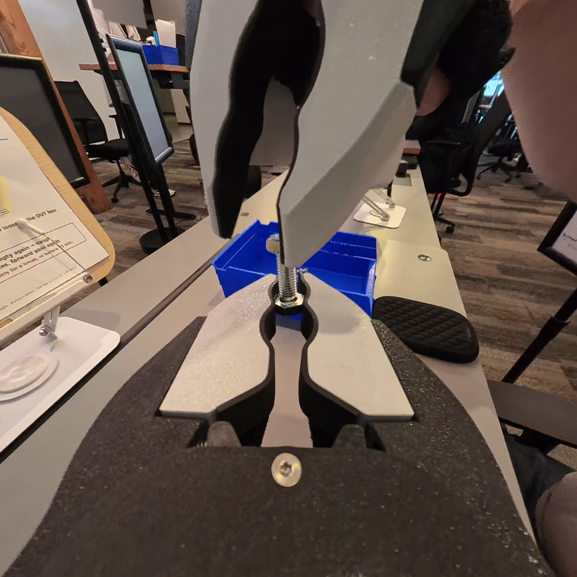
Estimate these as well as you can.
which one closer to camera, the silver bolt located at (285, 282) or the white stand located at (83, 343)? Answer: The silver bolt
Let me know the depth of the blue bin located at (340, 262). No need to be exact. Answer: About 60 cm
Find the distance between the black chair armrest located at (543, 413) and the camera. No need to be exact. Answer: About 46 cm
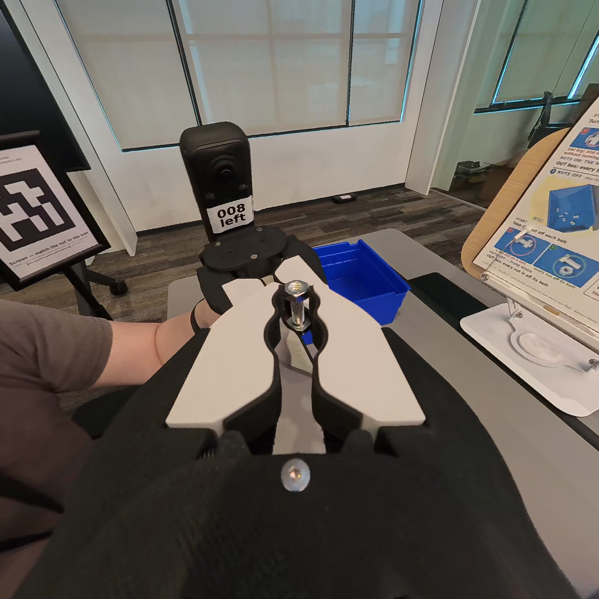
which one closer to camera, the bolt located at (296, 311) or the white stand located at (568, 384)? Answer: The bolt
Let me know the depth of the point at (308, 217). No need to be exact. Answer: About 279 cm
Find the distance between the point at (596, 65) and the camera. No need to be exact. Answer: About 350 cm
